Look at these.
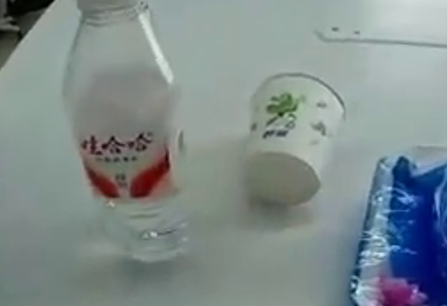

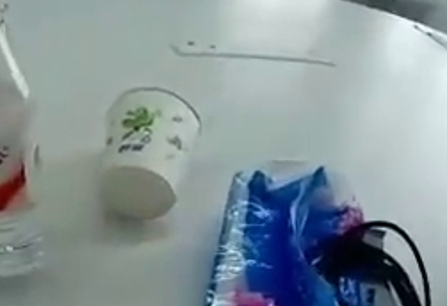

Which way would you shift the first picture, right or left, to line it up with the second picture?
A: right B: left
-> B: left
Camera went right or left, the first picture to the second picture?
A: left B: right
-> B: right
